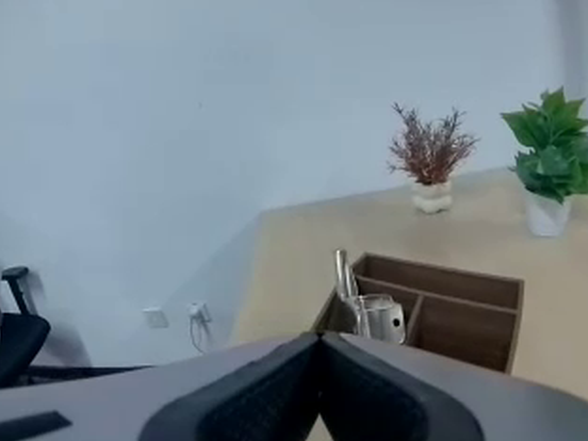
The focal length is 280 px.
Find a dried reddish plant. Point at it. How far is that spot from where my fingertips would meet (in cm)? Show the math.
Where the fingertips would meet: pixel (308, 326), depth ~ 10.7 cm
Dried reddish plant: pixel (428, 147), depth ~ 67.8 cm
Ahead = object depth - fingertip depth = 67.8 - 10.7 = 57.1 cm
Right of the fingertips ~ 26.1 cm
Down from the fingertips ~ -16.5 cm
Distance = sqrt(ahead**2 + right**2 + down**2) = sqrt(57.1**2 + 26.1**2 + (-16.5)**2) = 64.9 cm
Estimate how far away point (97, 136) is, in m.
0.804
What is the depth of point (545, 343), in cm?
27.8
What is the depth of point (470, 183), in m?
0.896
